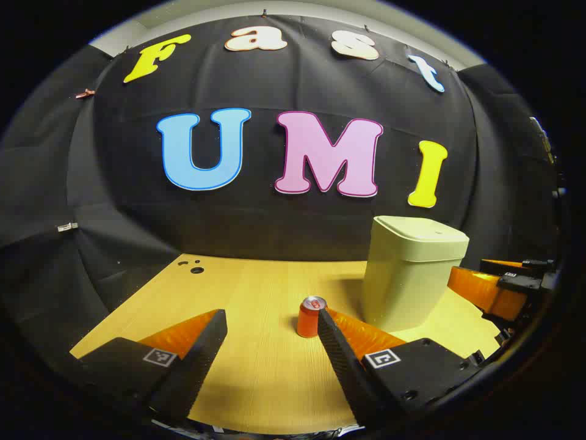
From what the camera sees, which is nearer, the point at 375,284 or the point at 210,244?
the point at 375,284

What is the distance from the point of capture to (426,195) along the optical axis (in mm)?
603

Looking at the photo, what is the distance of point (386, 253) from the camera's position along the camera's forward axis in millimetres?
361

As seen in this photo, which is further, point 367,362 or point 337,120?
point 337,120

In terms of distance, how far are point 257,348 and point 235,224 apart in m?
0.482

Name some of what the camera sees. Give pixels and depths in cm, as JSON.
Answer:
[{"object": "wooden table", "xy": [256, 287], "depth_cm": 59.3}, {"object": "pale green garbage bin", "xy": [406, 275], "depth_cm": 30.2}, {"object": "orange pop can", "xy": [310, 318], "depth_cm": 35.5}]

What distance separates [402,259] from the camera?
0.991 feet

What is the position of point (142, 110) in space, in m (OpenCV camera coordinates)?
(-0.542, -0.482, 0.457)

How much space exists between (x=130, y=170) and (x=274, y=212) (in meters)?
0.602

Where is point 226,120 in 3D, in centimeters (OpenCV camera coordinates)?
(-20.4, -37.0, 52.9)

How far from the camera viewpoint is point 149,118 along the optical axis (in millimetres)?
477

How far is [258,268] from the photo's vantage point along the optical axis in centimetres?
72.1

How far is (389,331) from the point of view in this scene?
363mm

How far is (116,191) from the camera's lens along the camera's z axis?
1.839 feet

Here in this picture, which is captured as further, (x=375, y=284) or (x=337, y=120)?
(x=337, y=120)

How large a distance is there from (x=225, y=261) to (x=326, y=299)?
44.4 centimetres

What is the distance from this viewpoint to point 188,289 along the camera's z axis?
0.530 m

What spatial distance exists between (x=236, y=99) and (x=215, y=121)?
11.0 centimetres
